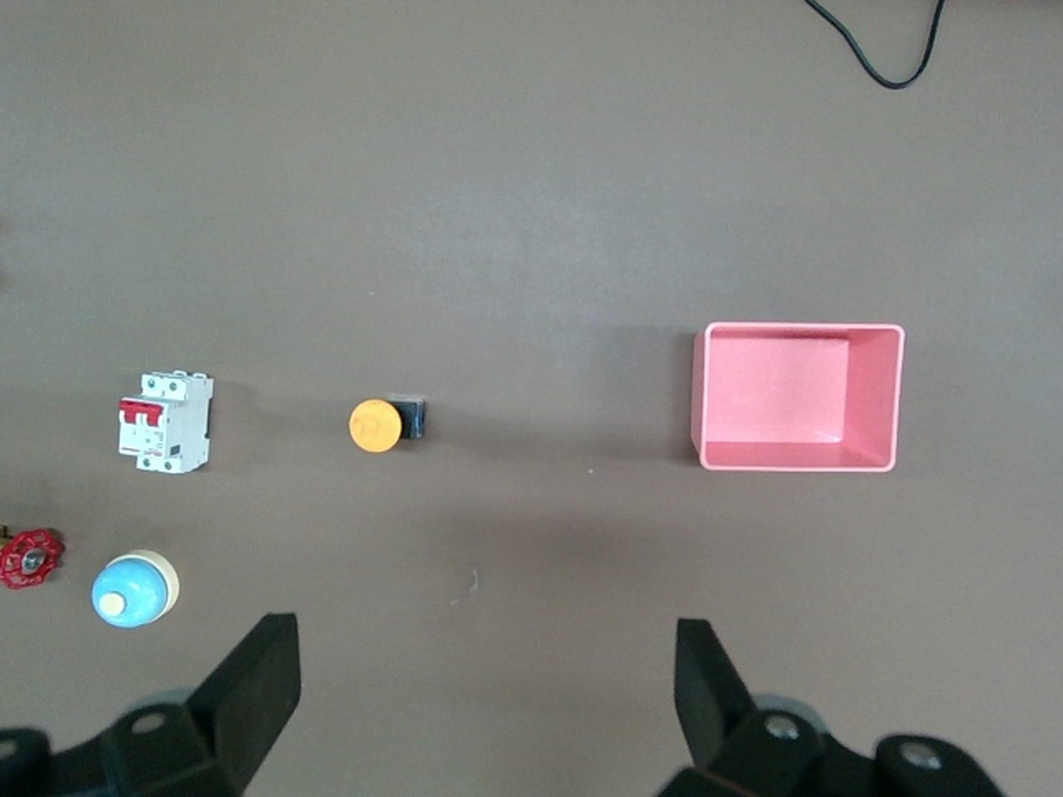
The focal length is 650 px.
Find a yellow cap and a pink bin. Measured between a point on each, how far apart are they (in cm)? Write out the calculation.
Yellow cap: at (374, 419), depth ≈ 46.9 cm
Pink bin: at (791, 397), depth ≈ 53.6 cm
Offset in the image plane ≈ 33.1 cm
Depth offset = 53.6 − 46.9 = 6.7 cm
Straight-line distance = √(offset in the image plane² + depth offset²) = √(33.1² + 6.7²) = 33.8 cm
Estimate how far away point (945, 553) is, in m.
0.550
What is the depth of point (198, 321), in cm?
54.0
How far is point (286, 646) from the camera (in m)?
0.145
